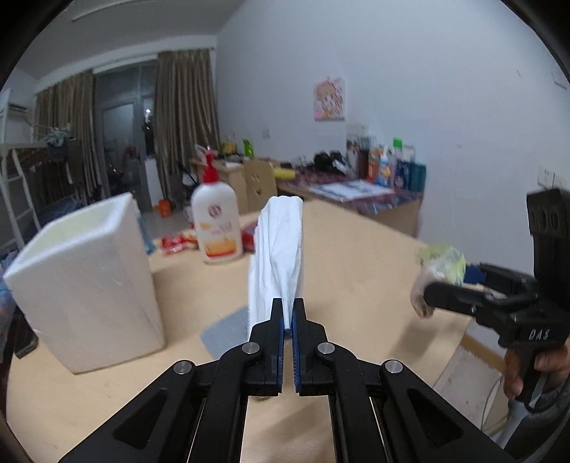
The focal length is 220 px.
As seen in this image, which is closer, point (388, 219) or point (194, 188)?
point (388, 219)

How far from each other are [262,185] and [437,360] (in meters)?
1.025

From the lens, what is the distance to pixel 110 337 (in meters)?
0.169

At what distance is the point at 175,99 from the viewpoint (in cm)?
257.5

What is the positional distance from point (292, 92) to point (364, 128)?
81.1 cm

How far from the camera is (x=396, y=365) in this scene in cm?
6.6

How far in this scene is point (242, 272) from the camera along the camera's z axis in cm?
36.8

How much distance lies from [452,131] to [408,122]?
0.250 m

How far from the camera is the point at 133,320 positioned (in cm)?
18.2

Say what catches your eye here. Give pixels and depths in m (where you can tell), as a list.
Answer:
- grey cloth [228, 334]: 0.216 m
- round wooden table [356, 249]: 0.437 m
- red pump [216, 224]: 0.356 m
- pack [441, 263]: 0.140 m
- tall white foam box [85, 285]

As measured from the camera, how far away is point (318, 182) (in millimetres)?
999

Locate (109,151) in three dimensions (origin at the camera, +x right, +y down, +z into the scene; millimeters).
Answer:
(-2845, -1550, 2394)

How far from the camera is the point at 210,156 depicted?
12.36 inches

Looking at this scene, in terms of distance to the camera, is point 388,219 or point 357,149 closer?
point 388,219

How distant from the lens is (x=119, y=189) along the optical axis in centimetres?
275.8

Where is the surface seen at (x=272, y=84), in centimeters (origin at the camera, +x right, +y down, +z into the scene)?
(-13.2, -154.7, 166.3)

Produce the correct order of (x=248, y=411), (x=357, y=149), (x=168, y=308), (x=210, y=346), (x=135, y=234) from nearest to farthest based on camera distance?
(x=248, y=411), (x=210, y=346), (x=135, y=234), (x=168, y=308), (x=357, y=149)

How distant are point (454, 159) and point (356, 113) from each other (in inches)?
25.95
